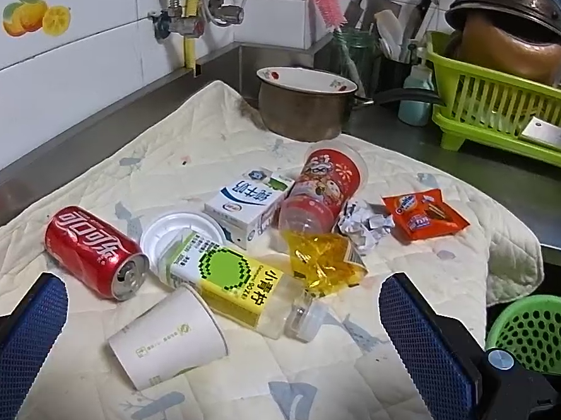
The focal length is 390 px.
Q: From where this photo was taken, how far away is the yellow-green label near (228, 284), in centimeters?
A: 34.3 cm.
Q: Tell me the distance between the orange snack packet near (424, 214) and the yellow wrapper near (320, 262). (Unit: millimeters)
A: That's roughly 183 mm.
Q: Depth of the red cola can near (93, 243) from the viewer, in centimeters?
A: Depth: 36.8 cm.
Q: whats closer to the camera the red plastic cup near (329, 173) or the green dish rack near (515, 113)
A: The red plastic cup, it seems.
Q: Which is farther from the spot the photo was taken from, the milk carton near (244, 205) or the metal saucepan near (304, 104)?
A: The metal saucepan is the farther one.
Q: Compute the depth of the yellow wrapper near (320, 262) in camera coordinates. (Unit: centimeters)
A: Roughly 35.5 cm from the viewpoint.
